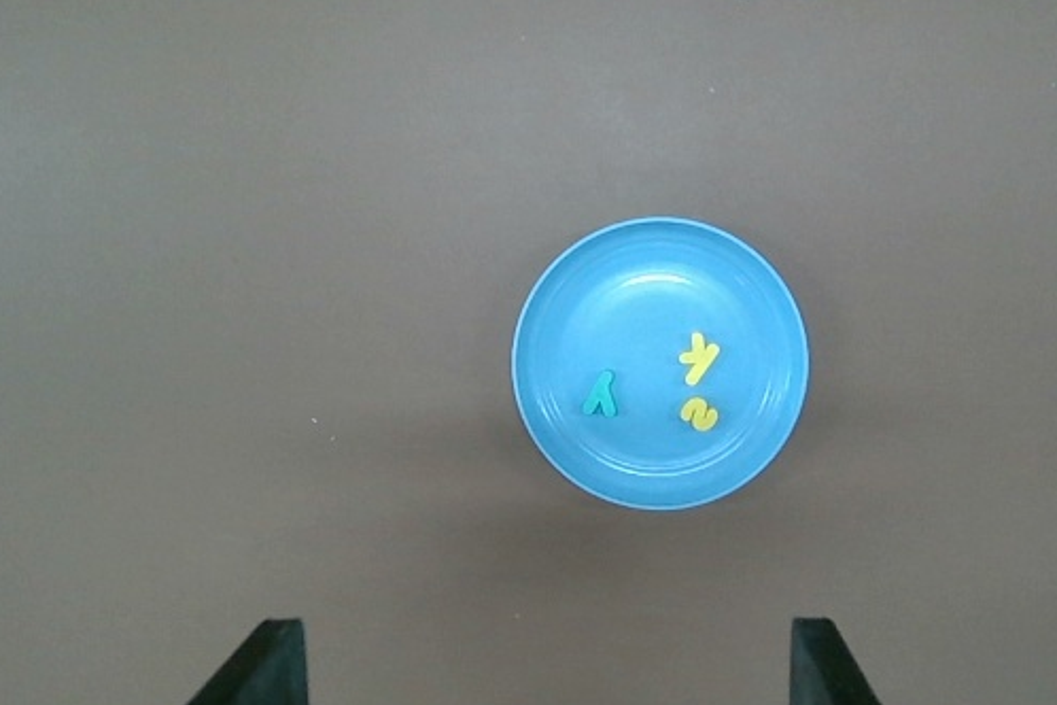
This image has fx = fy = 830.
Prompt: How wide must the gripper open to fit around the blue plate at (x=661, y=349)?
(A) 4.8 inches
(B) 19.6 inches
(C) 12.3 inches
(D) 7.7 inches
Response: D

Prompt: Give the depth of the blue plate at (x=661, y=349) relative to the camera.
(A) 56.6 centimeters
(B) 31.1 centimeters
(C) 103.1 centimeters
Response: A

